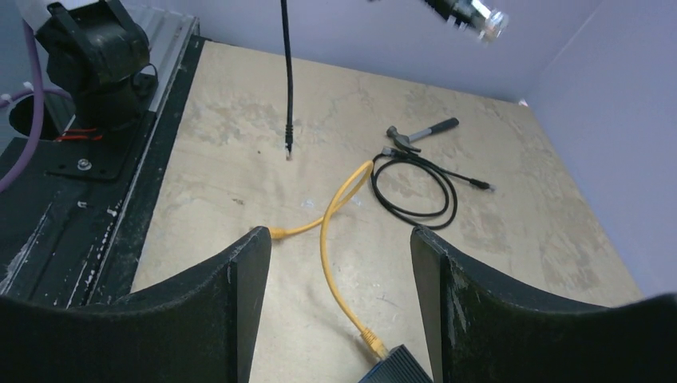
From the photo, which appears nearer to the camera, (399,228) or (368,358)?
(368,358)

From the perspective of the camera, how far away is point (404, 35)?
68.0 centimetres

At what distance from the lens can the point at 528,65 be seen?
2.494 ft

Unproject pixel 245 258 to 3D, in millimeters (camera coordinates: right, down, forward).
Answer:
(-32, 20, 113)

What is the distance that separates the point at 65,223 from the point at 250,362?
0.353 meters

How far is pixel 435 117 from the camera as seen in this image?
66.3cm

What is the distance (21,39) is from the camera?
0.474 metres

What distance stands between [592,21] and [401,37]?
1.245 feet

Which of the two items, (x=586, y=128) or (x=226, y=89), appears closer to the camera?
(x=226, y=89)

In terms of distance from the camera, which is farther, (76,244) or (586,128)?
(586,128)

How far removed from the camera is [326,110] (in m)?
0.585

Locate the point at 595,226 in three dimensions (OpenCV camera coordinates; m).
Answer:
(0.438, 0.052, 0.599)

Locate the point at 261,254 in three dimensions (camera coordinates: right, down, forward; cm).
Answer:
(-3.1, 2.2, 13.1)

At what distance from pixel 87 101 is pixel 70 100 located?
68 millimetres

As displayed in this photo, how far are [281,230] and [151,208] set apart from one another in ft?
0.496

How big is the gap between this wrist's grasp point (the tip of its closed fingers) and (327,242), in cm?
28.6

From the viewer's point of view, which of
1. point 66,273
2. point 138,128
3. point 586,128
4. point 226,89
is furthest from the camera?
point 586,128

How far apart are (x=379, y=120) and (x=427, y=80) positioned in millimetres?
237

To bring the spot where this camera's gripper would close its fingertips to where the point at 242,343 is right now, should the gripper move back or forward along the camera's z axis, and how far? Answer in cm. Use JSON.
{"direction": "back", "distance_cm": 4.1}

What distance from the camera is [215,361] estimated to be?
0.086m

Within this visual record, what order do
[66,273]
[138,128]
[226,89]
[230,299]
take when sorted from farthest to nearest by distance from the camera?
[226,89] → [138,128] → [66,273] → [230,299]

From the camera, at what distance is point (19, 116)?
408 millimetres

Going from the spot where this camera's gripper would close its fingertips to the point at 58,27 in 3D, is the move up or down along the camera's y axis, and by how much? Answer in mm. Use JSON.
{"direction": "up", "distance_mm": 182}

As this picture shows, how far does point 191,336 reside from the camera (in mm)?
72

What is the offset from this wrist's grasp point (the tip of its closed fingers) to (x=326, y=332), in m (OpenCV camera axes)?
(-0.017, 0.118, 0.218)

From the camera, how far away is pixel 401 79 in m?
0.757

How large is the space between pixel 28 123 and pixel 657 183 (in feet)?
2.881
